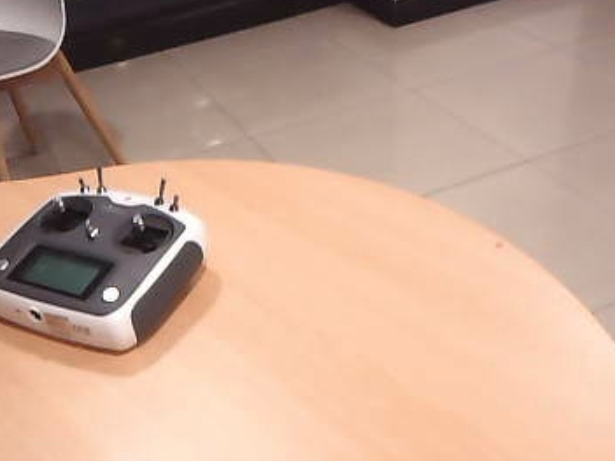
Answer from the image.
The depth at the spot at pixel (x=288, y=197) is 817 millimeters.
When the spot at pixel (x=598, y=305) and the spot at pixel (x=90, y=277) are compared by camera distance, the farther is the spot at pixel (x=598, y=305).
The distance between the lens and the spot at pixel (x=347, y=293) is 678 millimeters.
The camera is separated from the spot at pixel (x=524, y=191) by 2276 millimeters.
The distance between the lens and the spot at pixel (x=91, y=151) is 2623 millimeters.
The spot at pixel (x=412, y=248) is at a depth of 729 millimeters.
A string stretched from the spot at pixel (x=288, y=197) to the spot at pixel (x=91, y=151) would measure 1948 millimeters.
